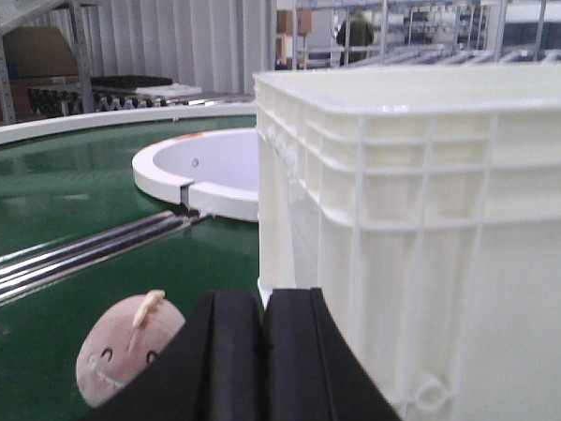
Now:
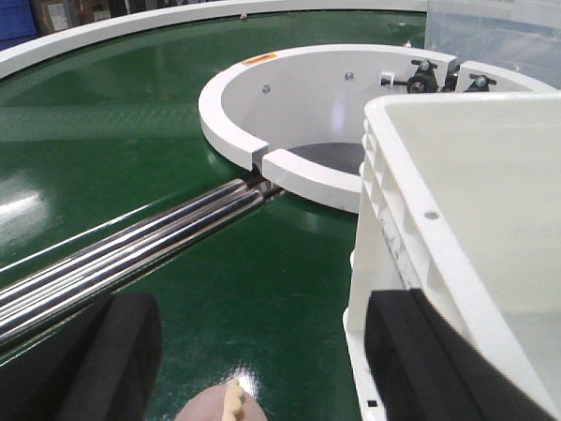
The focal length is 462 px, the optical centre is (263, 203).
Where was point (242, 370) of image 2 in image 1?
hidden
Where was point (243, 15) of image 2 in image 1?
[175, 119]
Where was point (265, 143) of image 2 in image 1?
[192, 179]
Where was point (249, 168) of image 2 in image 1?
[177, 201]
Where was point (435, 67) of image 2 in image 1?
hidden
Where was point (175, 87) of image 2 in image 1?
[111, 162]
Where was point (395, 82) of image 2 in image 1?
hidden
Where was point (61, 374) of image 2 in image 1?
on the gripper
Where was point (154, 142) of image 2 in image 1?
[89, 193]
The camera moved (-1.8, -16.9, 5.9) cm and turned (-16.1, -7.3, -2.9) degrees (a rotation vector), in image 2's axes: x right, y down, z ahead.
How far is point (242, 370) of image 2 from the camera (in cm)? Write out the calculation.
Match in image 1: hidden, so can't triangulate
Depth by eye ≈ 40.9 cm
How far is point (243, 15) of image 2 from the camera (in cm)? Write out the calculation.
Match in image 1: (175, 119)
Lens distortion: small
Corrected for the turn = (175, 119) rotated by (16.1, 7.3, 2.9) degrees = (238, -27)
Parallax in y = -27 - 15 = -42 px
Pixels from centre = -27 - 203 = -230 px
Depth = (focal length × move down - pixels from centre × move ahead) / parallax = (462 × (-16.9) - (-230) × 5.9) / (-42) = (-7807.8 - (-1357)) / (-42) = -6450.8 / (-42) = 153.6 cm
